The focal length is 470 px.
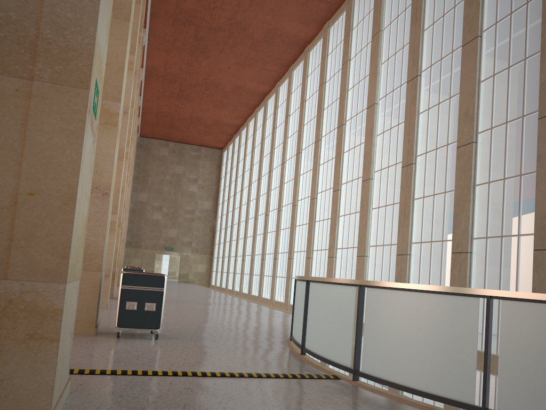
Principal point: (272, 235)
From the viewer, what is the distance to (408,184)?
18270 millimetres

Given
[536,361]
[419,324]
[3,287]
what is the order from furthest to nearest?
[419,324], [536,361], [3,287]

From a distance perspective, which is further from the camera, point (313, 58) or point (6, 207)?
point (313, 58)

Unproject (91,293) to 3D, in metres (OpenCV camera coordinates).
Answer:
(-4.25, 1.36, 11.08)

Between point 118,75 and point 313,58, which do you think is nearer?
point 118,75

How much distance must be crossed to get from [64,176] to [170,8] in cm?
2741

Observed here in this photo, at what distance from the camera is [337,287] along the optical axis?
9.03 m

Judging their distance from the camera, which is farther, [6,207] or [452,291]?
[452,291]

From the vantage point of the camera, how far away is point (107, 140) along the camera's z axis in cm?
1138

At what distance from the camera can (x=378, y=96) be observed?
71.0ft

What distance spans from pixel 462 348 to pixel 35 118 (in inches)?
237

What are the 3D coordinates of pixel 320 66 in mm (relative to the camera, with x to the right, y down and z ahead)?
(2952, -10557, 29514)

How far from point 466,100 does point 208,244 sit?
46.7m

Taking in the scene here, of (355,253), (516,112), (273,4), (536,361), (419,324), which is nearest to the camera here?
(536,361)

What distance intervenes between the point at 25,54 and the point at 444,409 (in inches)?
271

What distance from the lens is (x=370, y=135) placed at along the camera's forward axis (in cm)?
2174

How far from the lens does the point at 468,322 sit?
21.4 feet

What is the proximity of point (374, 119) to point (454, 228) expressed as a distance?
26.6ft

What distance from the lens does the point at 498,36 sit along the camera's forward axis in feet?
47.8

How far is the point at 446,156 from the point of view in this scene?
1643 centimetres

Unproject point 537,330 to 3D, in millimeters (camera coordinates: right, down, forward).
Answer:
(3320, 1187, 5916)

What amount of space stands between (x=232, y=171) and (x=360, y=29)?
3050 cm

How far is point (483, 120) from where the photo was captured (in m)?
14.8
